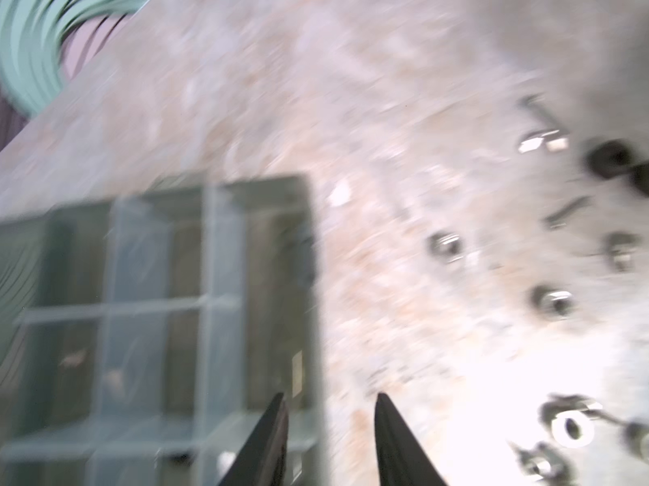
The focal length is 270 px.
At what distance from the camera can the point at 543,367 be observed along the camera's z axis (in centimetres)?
17.9

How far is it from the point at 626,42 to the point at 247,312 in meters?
0.355

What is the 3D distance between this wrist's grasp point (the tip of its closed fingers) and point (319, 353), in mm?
106

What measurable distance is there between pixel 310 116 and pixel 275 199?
77 mm

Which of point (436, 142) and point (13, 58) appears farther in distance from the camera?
point (13, 58)

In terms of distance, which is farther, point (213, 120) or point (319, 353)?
point (213, 120)

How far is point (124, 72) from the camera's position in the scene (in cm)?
28.6

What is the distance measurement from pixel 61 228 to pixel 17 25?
0.619 ft

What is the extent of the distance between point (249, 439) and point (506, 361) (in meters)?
0.188

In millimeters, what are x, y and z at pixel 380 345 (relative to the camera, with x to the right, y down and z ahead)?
(42, 71, 200)

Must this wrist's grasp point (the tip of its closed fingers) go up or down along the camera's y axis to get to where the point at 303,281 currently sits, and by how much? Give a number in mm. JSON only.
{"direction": "up", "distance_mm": 24}

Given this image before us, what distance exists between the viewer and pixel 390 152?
223 mm

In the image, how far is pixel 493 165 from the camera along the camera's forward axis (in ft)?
0.681

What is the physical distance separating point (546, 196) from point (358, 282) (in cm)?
15.2

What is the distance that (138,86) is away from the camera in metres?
0.279

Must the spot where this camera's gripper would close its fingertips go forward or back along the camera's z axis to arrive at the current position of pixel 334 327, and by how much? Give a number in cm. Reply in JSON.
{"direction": "forward", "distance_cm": 10.9}

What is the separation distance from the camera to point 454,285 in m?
0.198

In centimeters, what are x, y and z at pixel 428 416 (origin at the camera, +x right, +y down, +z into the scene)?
(7.3, 11.3, 18.7)

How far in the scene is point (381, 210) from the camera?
216 millimetres

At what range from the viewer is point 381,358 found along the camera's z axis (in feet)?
0.650

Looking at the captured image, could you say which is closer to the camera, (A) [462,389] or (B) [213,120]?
(A) [462,389]

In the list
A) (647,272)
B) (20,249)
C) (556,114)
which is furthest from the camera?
(20,249)

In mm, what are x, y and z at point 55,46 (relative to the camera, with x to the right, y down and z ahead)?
(-277, -190, 291)

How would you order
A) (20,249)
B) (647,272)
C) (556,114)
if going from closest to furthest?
(647,272) → (556,114) → (20,249)

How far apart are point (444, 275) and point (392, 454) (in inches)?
6.01

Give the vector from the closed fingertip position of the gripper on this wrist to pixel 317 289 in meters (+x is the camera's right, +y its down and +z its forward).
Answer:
(-0.008, -0.018, 0.113)

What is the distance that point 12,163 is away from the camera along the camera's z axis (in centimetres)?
28.3
